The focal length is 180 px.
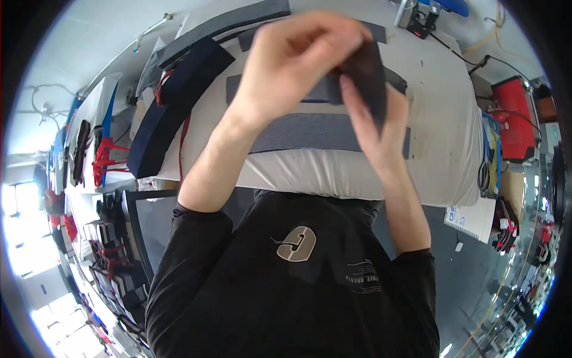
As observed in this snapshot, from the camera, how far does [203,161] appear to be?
0.662ft

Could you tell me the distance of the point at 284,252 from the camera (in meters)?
0.27

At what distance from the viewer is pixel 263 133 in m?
0.46

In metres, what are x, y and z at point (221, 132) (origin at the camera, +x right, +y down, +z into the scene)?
(-0.062, -0.053, 0.164)

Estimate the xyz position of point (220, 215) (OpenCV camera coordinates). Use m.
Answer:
(-0.112, 0.049, 0.297)

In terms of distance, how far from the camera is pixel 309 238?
1.043 feet

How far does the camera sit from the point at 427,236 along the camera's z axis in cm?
24.0

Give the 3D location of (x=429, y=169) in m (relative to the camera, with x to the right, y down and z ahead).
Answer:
(0.422, -0.053, 0.416)

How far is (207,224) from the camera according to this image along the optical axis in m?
0.26

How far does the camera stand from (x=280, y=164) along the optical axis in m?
0.47

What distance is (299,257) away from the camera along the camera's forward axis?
26.7 cm

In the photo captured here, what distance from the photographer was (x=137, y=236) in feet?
2.28
